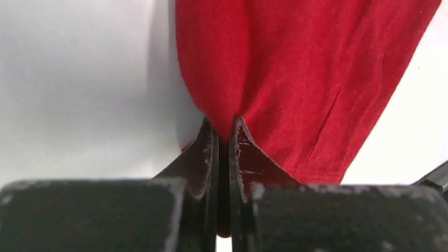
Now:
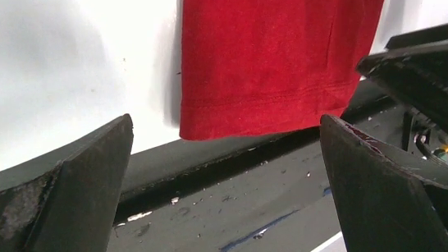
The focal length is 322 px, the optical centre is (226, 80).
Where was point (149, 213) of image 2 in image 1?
out of view
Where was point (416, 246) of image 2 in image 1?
on the gripper
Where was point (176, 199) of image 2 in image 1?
out of view
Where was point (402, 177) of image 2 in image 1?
on the gripper
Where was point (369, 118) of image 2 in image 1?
hidden
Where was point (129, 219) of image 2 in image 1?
out of view
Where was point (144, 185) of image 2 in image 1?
out of view
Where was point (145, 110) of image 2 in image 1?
out of view
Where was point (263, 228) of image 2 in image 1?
out of view
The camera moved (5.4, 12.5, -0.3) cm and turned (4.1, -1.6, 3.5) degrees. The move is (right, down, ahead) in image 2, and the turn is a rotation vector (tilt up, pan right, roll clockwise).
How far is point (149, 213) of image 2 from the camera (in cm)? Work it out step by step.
Same point in image 1: out of view, so can't triangulate
Depth ≈ 20.2 cm
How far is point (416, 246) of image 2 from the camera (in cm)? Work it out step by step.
Same point in image 1: it moves with the camera, so can't triangulate
Depth ≈ 7.3 cm
